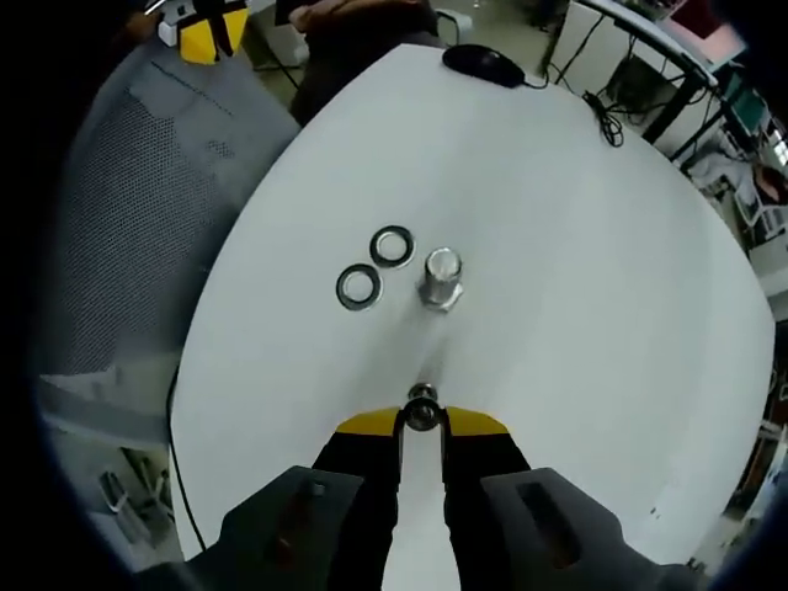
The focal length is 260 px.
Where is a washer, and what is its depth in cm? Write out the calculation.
Pixel: (392, 230)
Opposite edges: (369, 246), (414, 246)
Size in the image = 414 - 369 = 45 px
Physical size ≈ 3.4 cm
Distance from the camera = focal length · physical size / size in the image = 260 · 3.4 / 45 = 19.6 cm
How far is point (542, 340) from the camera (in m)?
0.181
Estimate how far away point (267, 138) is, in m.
0.217
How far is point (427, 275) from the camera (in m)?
0.138
